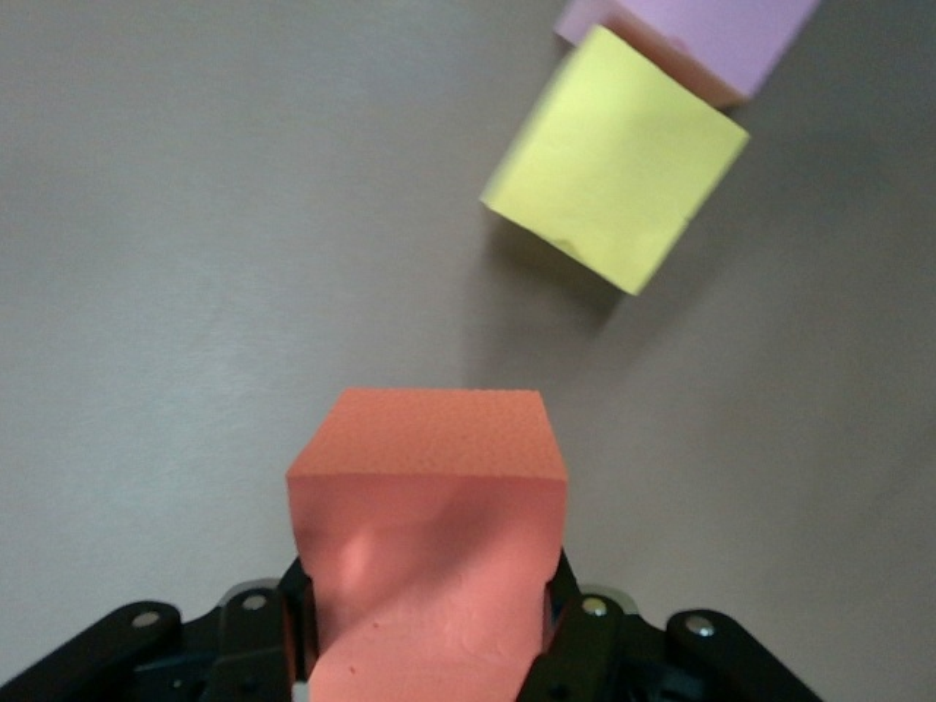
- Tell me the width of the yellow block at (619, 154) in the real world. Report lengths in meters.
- About 0.062 meters
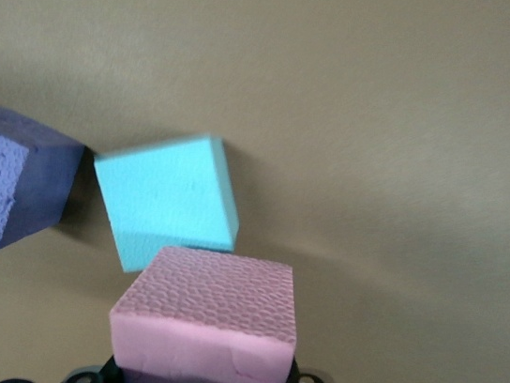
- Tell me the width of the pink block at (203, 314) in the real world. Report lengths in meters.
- About 0.058 meters
